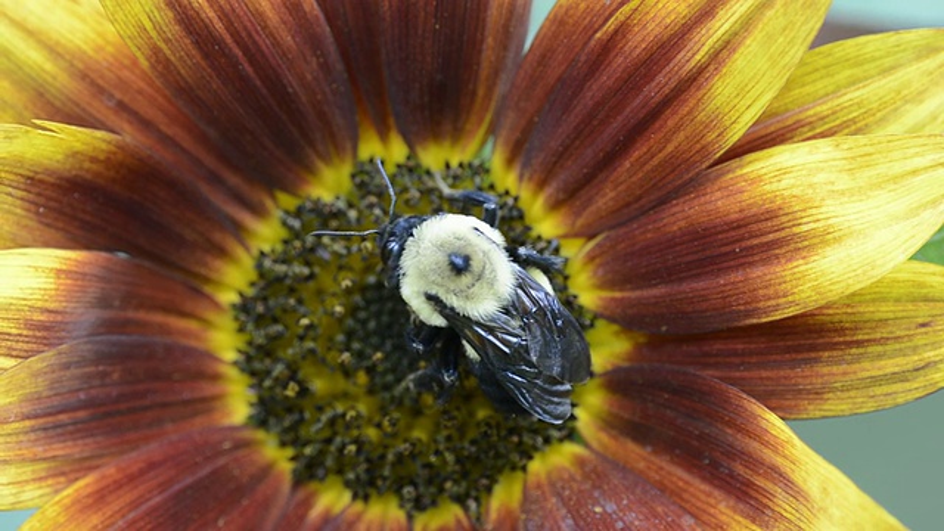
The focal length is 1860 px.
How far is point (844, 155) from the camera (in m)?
0.12
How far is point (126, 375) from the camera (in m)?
0.13
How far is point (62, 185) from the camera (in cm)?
12.7
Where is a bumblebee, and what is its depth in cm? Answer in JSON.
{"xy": [484, 310], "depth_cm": 12.1}
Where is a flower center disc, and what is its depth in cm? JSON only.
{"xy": [369, 357], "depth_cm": 13.7}
